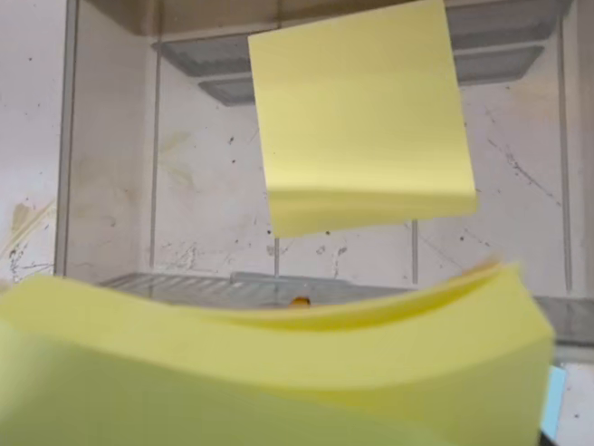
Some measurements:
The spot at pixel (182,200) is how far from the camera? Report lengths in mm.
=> 422 millimeters.
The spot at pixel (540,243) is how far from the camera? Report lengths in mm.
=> 386 millimeters.
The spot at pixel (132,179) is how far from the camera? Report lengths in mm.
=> 239 millimeters.
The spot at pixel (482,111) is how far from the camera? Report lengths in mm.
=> 392 millimeters.
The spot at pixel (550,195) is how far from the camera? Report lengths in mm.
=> 386 millimeters.
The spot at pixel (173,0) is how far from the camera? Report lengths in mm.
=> 251 millimeters.
